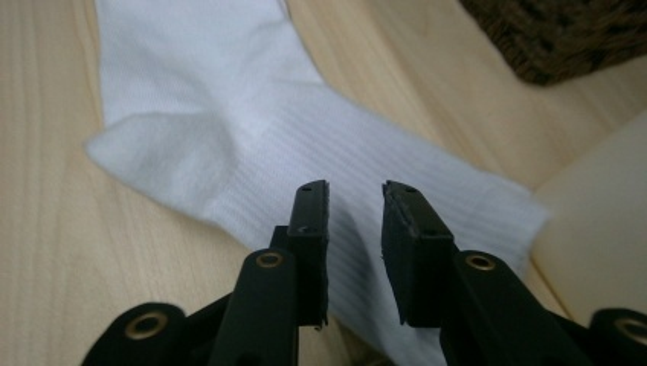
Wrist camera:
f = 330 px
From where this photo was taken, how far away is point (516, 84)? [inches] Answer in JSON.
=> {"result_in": 6.0}
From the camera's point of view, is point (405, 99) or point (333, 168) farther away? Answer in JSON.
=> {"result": "point (405, 99)"}
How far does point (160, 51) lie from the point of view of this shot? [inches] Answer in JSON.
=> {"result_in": 6.0}
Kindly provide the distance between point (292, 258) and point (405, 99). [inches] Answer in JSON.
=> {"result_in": 4.2}
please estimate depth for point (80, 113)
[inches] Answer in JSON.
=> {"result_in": 5.5}
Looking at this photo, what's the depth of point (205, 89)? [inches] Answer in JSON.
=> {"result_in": 5.8}
